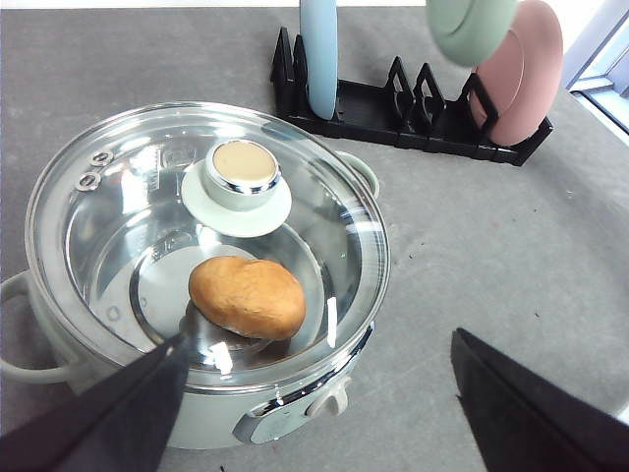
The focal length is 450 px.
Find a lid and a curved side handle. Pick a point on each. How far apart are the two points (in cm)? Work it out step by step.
Lid: pixel (116, 243), depth ≈ 35.1 cm
Curved side handle: pixel (350, 159), depth ≈ 42.3 cm
Gap in the image plane ≈ 20.2 cm
Depth gap = 42.3 − 35.1 = 7.2 cm
Distance = √(gap in the image plane² + depth gap²) = √(20.2² + 7.2²) = 21.4 cm
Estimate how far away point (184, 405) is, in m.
0.252
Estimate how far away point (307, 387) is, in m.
0.276
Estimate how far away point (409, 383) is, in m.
0.439
